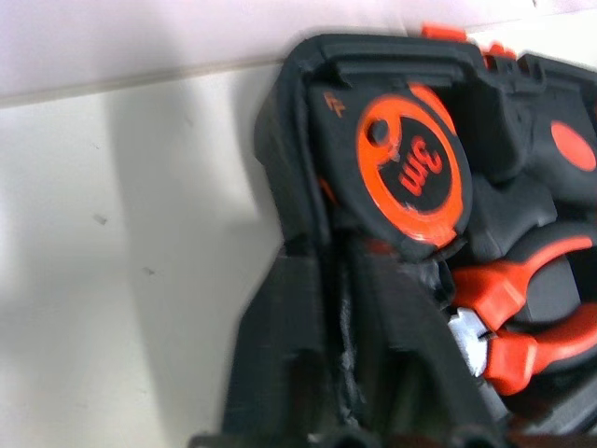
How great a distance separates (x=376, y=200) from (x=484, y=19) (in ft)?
0.520

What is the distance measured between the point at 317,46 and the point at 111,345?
0.092 m

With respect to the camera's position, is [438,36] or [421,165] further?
[438,36]

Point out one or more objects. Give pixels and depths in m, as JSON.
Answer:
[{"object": "pliers", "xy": [512, 362], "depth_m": 0.116}, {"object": "case", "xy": [288, 168], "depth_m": 0.088}]

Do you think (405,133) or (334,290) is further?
(405,133)

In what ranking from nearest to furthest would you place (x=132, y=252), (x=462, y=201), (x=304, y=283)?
1. (x=304, y=283)
2. (x=132, y=252)
3. (x=462, y=201)

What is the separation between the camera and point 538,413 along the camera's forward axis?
0.109m

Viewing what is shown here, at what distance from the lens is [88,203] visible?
92 millimetres

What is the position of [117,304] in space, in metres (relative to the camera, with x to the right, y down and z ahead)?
(-0.044, 0.019, 0.090)

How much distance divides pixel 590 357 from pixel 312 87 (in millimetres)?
135

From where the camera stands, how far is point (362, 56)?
0.102 m

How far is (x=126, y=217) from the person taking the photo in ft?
0.310

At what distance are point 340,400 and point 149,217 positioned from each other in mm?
65

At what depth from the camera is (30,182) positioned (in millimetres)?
87

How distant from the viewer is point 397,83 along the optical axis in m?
0.110

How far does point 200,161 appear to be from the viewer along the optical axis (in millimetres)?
105

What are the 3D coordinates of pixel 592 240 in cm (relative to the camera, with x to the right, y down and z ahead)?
(11.8, 0.6, 14.5)

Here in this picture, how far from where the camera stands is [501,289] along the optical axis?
117mm
